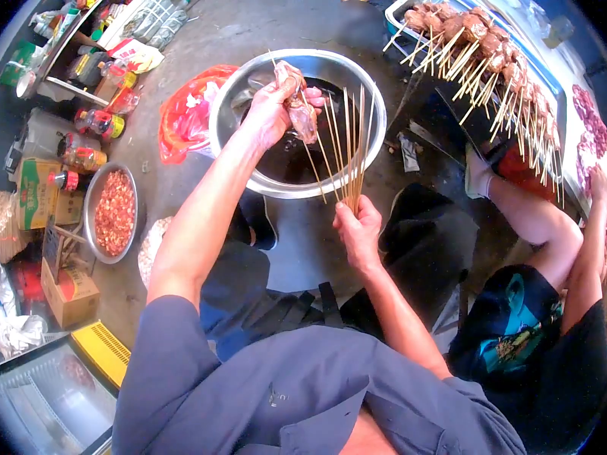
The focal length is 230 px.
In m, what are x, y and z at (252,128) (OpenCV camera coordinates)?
(-0.071, -0.140, 0.300)

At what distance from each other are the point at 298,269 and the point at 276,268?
79mm

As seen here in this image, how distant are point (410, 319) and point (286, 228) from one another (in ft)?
1.824

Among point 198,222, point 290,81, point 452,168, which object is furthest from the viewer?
point 452,168

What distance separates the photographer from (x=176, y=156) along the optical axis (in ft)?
1.917

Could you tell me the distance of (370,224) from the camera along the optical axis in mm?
352

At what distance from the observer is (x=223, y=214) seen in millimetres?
305

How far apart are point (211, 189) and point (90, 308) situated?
4.130ft

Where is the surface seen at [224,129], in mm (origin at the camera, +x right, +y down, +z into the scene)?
(-173, -219, 463)

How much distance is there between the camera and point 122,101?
730 mm

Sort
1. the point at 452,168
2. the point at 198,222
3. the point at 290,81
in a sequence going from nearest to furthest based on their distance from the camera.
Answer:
the point at 198,222
the point at 290,81
the point at 452,168

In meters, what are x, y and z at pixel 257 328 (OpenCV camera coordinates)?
(-0.078, 0.172, 0.366)

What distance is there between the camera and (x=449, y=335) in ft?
2.459

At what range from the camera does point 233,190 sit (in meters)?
0.311

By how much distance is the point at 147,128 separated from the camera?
0.863m

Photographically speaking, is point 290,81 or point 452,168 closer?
point 290,81

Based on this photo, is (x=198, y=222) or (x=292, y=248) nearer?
(x=198, y=222)

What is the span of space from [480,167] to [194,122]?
86.6 cm

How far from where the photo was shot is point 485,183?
0.524 meters

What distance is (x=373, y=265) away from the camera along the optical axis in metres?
0.347

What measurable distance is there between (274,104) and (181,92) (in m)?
0.504

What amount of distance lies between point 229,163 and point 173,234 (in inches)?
4.71
